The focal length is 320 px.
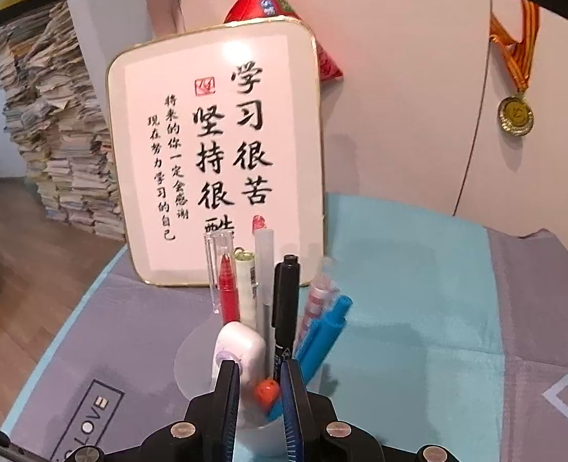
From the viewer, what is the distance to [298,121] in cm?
25.2

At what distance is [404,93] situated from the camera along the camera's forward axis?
45.9 centimetres

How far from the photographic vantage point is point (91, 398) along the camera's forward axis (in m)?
0.212

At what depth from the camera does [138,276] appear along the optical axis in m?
0.314

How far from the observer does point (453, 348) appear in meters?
0.232

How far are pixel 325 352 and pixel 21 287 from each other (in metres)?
1.518

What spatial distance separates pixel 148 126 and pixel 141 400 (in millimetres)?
241

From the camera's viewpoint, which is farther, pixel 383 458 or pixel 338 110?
pixel 338 110

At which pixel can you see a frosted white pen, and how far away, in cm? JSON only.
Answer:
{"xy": [264, 276], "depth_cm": 15.8}

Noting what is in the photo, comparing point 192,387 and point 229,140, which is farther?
point 229,140

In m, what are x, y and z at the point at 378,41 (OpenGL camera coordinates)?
(0.149, 0.302, -0.418)

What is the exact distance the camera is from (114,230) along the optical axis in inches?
45.70

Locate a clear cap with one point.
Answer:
[225, 281]

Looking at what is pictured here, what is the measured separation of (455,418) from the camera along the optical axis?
7.35 inches

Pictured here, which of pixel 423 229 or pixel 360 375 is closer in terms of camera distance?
pixel 360 375

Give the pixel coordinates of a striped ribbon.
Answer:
(530, 32)

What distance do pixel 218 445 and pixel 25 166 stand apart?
1707 mm

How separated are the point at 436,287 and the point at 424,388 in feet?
0.347

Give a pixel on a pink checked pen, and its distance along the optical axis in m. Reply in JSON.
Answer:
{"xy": [317, 302], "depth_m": 0.134}

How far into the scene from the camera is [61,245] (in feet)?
4.036

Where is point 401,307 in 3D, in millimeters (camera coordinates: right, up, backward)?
(109, -66, -270)

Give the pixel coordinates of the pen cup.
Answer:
(263,430)

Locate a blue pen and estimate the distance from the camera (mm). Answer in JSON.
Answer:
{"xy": [327, 338], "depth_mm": 127}
